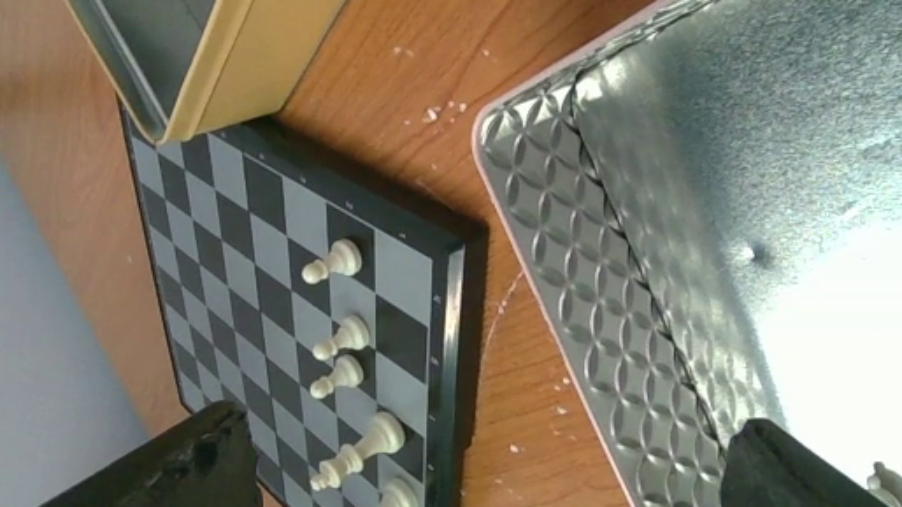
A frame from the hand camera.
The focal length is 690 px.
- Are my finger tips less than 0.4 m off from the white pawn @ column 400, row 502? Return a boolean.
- true
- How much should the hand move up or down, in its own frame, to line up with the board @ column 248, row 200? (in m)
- down 0.083 m
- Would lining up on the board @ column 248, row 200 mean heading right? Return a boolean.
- false
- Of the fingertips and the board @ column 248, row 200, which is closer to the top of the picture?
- the board @ column 248, row 200
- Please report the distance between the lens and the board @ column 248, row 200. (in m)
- approx. 0.341 m
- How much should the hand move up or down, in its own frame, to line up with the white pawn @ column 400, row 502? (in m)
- down 0.203 m
